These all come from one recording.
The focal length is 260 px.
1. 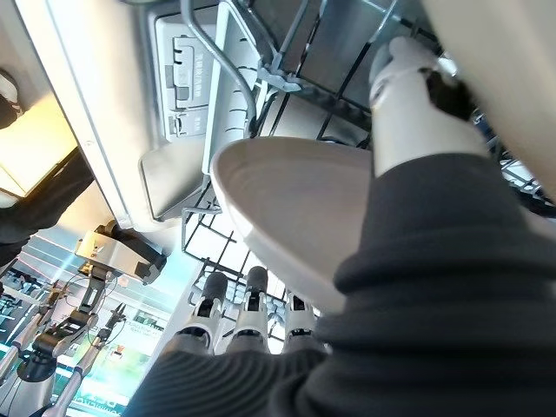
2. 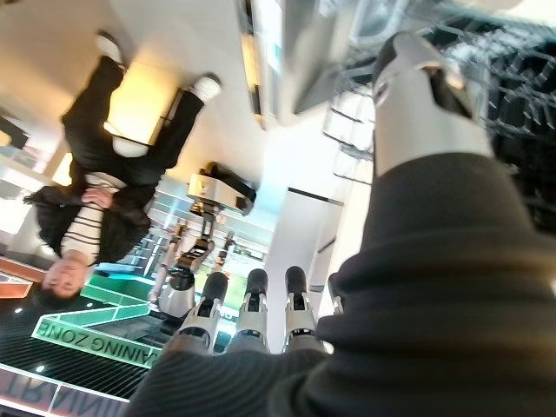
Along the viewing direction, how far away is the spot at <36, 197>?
121.8 centimetres
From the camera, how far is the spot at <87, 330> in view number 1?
164.8 centimetres
